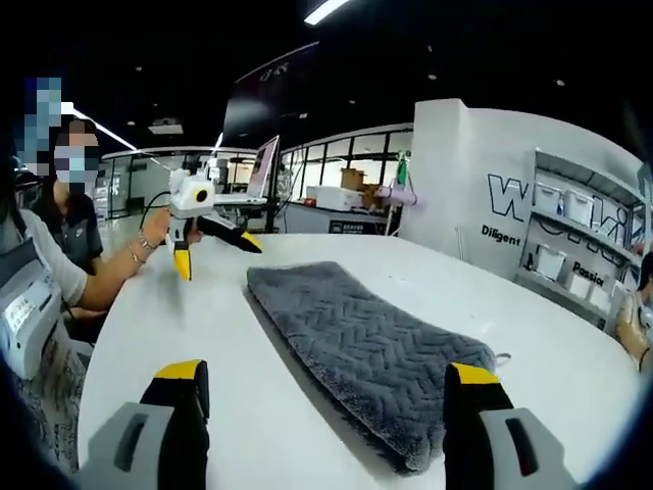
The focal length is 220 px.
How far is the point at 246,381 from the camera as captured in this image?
0.177 metres

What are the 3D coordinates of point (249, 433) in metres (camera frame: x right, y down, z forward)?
(-0.063, 0.136, 0.123)

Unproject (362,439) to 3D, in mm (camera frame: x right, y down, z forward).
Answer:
(29, 147, 132)

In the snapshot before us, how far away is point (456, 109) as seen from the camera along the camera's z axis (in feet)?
5.843

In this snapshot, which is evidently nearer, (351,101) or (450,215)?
(450,215)

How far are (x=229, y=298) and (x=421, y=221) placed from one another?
2.568 meters

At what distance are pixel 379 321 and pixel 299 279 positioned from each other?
0.502 feet

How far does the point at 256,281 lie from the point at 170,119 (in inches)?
204.64

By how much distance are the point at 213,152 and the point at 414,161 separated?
5407 mm

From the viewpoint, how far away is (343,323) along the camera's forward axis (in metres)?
0.248

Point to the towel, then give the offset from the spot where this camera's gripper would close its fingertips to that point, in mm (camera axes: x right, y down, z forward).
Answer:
(367, 347), offset (29, 32, 79)

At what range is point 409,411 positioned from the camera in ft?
0.399

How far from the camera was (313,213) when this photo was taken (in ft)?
7.797

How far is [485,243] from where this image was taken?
201.2 centimetres

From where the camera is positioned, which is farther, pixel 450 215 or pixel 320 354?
pixel 450 215

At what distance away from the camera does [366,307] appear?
0.932ft

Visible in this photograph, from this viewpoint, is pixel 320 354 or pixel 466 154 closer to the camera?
pixel 320 354

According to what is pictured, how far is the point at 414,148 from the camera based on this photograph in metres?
2.381
